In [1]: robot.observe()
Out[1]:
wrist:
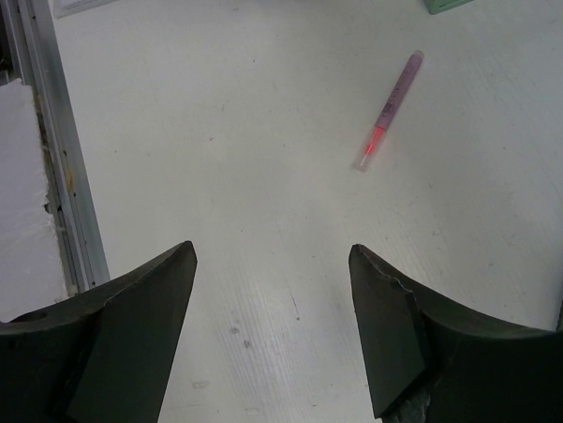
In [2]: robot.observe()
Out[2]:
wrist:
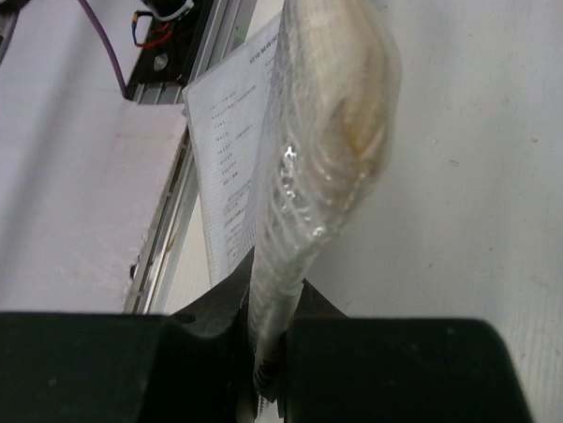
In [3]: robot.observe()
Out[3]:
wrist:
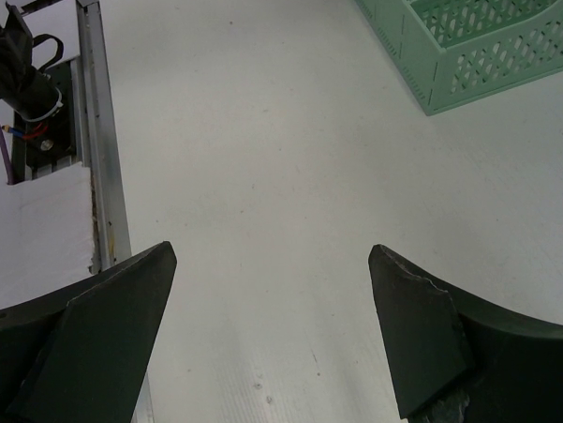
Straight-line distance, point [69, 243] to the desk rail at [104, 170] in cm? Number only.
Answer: 10.9
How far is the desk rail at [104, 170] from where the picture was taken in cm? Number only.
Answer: 49.0
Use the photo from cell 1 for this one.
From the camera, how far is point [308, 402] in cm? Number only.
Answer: 28.7
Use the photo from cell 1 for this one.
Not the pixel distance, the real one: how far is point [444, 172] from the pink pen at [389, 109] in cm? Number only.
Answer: 7.3
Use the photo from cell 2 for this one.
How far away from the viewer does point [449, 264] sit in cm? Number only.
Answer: 21.5
